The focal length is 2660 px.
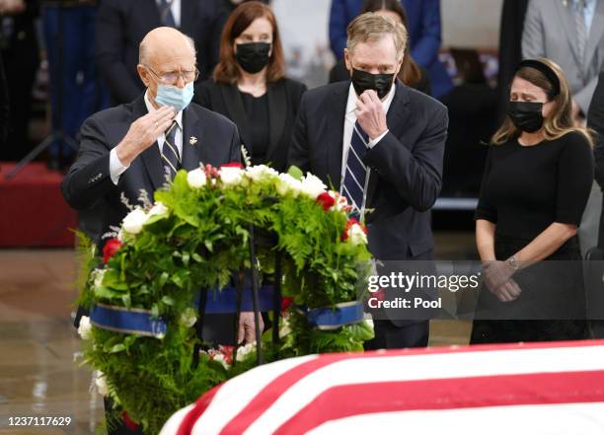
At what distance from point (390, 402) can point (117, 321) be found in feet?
2.92

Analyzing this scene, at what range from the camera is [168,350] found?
714 cm

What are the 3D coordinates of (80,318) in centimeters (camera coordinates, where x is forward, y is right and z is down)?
(903, -75, 34)

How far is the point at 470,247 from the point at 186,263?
12.6m

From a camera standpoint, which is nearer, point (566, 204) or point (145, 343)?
point (145, 343)

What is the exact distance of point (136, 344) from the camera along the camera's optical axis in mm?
7129

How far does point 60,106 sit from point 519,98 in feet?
26.6

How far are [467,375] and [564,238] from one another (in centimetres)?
424

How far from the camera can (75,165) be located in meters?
9.03

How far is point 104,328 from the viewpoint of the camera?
7.15m

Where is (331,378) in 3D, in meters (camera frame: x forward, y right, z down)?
(6.49, 0.07, 0.39)

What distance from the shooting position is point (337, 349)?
732 cm

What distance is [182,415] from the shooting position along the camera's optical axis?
21.7ft

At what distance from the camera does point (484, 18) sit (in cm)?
1930

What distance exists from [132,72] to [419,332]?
5.62 m

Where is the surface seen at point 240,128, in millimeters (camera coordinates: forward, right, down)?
(12094, -280, -404)

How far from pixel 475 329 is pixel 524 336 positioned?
36cm

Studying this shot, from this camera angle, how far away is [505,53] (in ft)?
52.5

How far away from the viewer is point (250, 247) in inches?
279

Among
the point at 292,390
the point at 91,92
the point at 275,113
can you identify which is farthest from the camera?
the point at 91,92

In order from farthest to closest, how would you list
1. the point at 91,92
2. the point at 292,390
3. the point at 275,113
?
the point at 91,92 → the point at 275,113 → the point at 292,390

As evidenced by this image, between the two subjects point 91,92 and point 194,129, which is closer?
point 194,129
